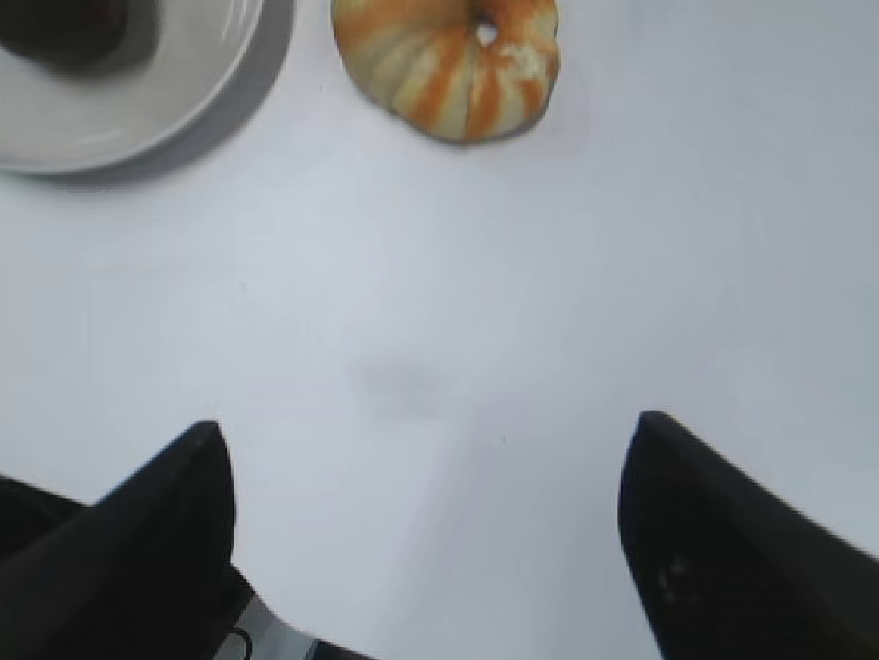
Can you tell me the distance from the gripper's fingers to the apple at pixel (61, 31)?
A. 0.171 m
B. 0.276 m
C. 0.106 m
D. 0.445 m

B

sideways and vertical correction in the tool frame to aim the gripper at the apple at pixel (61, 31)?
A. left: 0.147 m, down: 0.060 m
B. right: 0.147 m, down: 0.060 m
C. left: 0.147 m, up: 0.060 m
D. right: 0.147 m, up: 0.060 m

C

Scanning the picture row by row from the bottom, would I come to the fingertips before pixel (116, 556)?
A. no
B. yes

A

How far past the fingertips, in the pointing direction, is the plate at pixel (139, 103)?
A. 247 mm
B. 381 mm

A

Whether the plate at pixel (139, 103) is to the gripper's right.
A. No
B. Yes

A

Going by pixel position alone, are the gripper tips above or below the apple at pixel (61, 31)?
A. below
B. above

A

